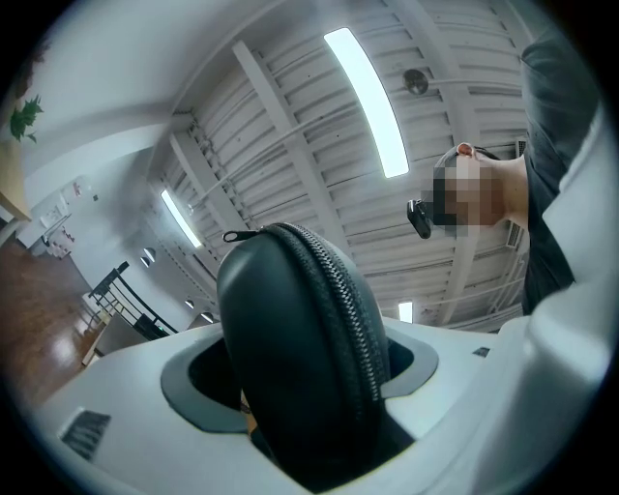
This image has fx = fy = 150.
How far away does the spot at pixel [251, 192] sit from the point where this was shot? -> Around 2.1 m.
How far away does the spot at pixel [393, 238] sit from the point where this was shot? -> Around 1.9 m.
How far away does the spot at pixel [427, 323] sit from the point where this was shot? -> Around 2.7 m.
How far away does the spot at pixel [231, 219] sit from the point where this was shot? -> Around 2.3 m.
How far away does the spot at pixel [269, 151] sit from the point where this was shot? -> Around 1.7 m.
